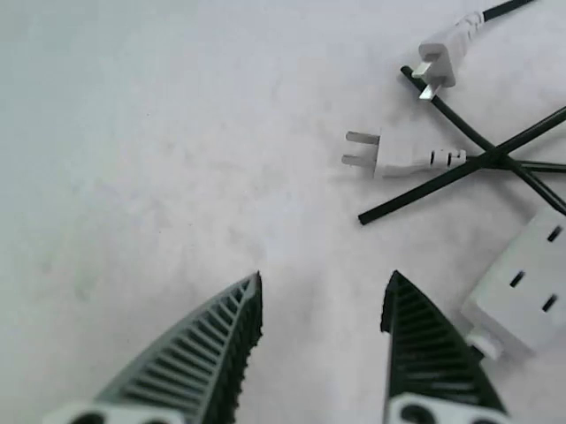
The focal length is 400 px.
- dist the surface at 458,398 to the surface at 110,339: 6.2 inches
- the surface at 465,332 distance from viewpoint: 6.2 inches
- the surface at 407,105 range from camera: 8.0 inches
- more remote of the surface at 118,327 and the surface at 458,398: the surface at 118,327
